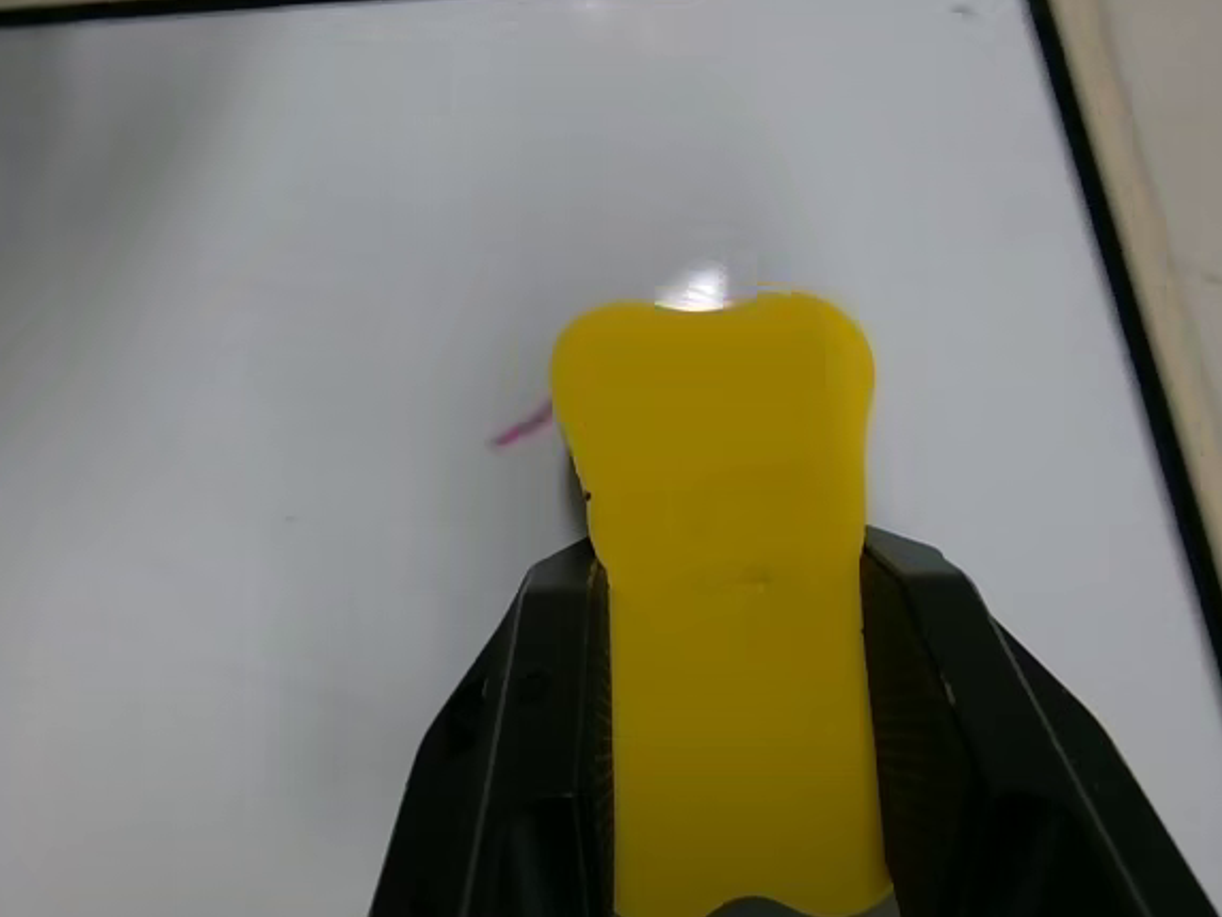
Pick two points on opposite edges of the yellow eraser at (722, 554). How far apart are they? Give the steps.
True size ≈ 5.9 cm
Endpoints: (708, 313), (742, 896)
Size in pixels = √((742 - 708)² + (896 - 313)²) = 584 px
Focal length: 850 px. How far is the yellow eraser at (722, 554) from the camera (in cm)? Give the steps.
Depth = focal length · true size / size in pixels = 850 · 5.9 / 584 = 8.6 cm
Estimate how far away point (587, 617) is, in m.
0.08
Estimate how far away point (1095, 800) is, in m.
0.06
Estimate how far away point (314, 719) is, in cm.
10.2
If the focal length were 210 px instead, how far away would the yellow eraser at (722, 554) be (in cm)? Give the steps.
Depth = focal length · true size / size in pixels = 210 · 5.9 / 584 = 2.1 cm
